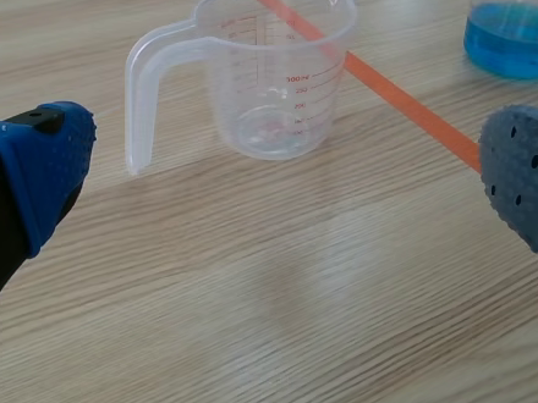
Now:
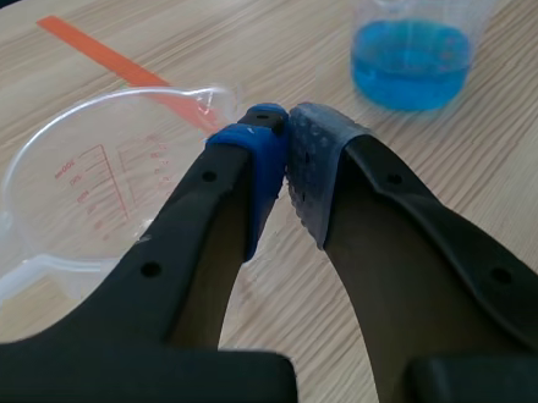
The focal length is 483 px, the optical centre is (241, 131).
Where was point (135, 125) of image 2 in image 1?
[281, 7]
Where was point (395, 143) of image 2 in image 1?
[479, 96]
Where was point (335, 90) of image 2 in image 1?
[446, 53]
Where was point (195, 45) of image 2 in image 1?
hidden
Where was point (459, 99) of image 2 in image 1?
out of view
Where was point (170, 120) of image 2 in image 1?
[306, 8]
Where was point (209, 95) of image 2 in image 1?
out of view
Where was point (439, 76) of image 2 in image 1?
out of view
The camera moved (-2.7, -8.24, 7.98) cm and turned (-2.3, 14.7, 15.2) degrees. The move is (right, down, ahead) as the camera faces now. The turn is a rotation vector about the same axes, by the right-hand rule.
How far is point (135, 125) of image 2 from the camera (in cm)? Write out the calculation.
Same point in image 1: (281, 7)
Lens distortion: small
With the camera's turn undone = (281, 7) rotated by (2.3, -14.7, -15.2) degrees = (119, -6)
Shift in y = -6 - 125 = -131 px
Pixels from centre = -6 - 131 = -137 px
Depth = (focal length * move down - pixels from centre * move ahead) / shift = (483 * (-8.24) - (-137) * 7.98) / (-131) = (-3979.92 - (-1093.26)) / (-131) = -2886.66 / (-131) = 22.0 cm
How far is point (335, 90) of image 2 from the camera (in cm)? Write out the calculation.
Same point in image 1: (446, 53)
Lens distortion: small
With the camera's turn undone = (446, 53) rotated by (2.3, -14.7, -15.2) degrees = (286, 6)
Shift in y = 6 - 90 = -84 px
Pixels from centre = 6 - 131 = -125 px
Depth = (focal length * move down - pixels from centre * move ahead) / shift = (483 * (-8.24) - (-125) * 7.98) / (-84) = (-3979.92 - (-997.5)) / (-84) = -2982.42 / (-84) = 35.5 cm
